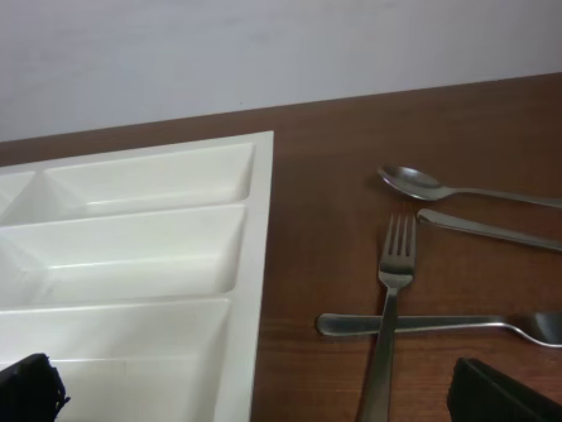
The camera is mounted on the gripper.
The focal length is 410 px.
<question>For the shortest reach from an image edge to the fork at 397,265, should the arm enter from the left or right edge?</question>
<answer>right</answer>
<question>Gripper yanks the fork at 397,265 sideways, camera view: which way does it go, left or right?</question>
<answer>left</answer>
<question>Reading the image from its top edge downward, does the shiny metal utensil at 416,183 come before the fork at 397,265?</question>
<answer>yes</answer>
